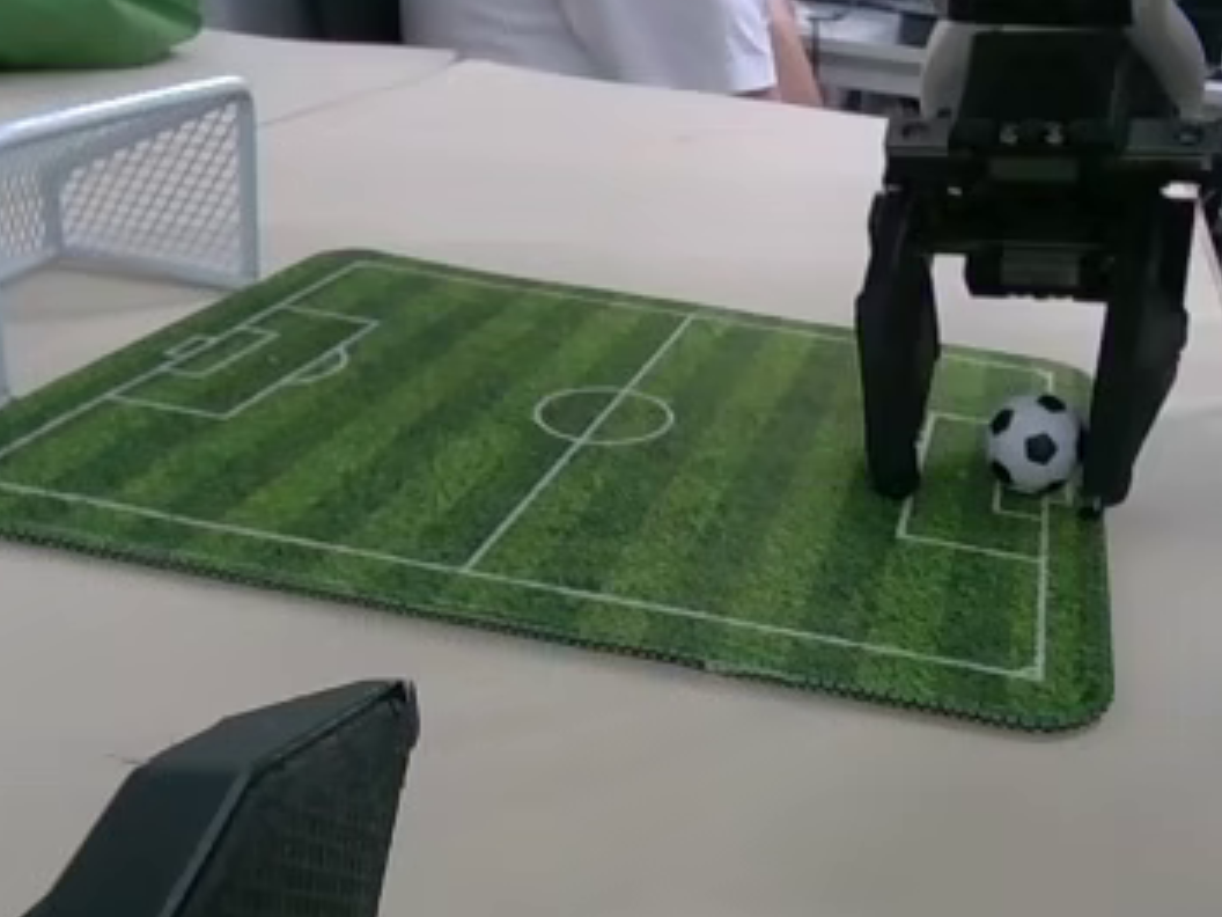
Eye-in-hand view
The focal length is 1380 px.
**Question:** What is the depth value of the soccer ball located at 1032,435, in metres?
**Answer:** 0.302 m

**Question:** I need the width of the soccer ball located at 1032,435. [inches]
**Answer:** 0.9 in

